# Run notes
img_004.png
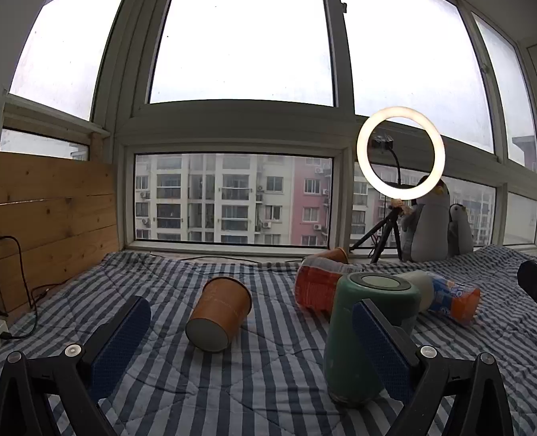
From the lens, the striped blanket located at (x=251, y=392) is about 19.1 cm away.
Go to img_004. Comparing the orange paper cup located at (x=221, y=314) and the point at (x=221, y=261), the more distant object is the point at (x=221, y=261).
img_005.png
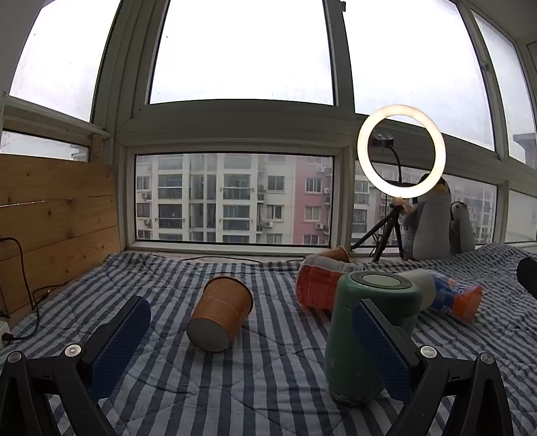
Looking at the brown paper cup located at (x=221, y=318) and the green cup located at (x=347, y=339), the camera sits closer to the green cup.
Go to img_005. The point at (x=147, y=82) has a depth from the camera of 63.3 cm.
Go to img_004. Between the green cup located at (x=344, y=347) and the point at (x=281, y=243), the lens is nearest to the green cup located at (x=344, y=347).
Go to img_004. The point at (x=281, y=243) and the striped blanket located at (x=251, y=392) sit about 60.2 cm from each other.
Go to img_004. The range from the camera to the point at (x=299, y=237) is 78.5 cm.
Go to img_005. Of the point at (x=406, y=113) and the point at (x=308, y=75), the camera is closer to the point at (x=406, y=113).
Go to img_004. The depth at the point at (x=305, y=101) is 69.5 cm.
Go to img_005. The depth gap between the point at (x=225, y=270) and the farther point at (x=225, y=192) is 20.6 cm.
